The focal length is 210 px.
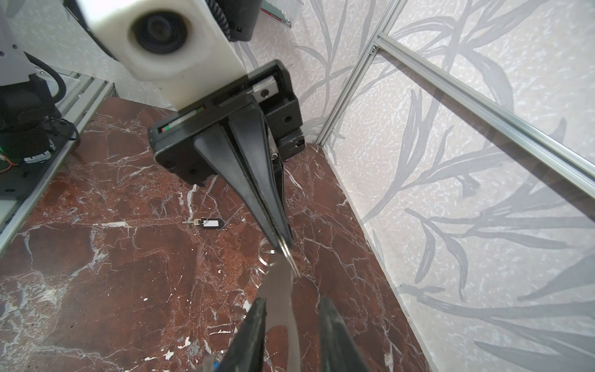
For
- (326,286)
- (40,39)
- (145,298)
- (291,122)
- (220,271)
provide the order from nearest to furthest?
(291,122), (145,298), (220,271), (326,286), (40,39)

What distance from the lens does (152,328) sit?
0.301 m

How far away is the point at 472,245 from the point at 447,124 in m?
0.258

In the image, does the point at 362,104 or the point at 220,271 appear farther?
the point at 362,104

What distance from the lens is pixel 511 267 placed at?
0.374 m

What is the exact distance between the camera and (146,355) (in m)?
0.282

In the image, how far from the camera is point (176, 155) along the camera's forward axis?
5.25 inches

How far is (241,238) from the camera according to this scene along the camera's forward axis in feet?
1.482

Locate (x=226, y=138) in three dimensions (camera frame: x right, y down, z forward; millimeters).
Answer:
(-38, -27, 125)

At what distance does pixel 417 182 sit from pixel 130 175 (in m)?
0.673

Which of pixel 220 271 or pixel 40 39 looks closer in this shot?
pixel 220 271

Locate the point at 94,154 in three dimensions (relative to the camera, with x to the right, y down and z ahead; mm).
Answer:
(-412, -65, 442)

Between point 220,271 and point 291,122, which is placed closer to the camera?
point 291,122

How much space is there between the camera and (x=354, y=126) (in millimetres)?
763

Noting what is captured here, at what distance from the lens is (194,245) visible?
1.320 feet

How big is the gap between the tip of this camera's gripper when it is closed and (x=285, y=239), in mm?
33

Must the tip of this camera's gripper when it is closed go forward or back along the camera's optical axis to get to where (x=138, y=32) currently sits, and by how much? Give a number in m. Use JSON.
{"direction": "back", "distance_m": 0.021}

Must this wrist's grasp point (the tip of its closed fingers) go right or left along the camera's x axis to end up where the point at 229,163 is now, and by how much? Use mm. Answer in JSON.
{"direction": "left", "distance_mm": 34}

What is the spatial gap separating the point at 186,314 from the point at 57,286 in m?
0.176

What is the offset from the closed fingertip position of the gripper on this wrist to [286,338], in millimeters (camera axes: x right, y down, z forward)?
(-5, 194, 266)

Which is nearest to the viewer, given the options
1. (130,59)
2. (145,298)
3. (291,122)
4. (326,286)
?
(130,59)

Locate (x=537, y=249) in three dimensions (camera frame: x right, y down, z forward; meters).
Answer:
(0.414, 0.097, 0.350)

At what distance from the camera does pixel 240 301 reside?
0.371 meters

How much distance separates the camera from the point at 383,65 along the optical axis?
2.202 ft

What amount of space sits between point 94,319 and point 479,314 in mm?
649

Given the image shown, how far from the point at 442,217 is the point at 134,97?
91.5cm

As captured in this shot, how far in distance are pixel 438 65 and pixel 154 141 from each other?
2.120 ft
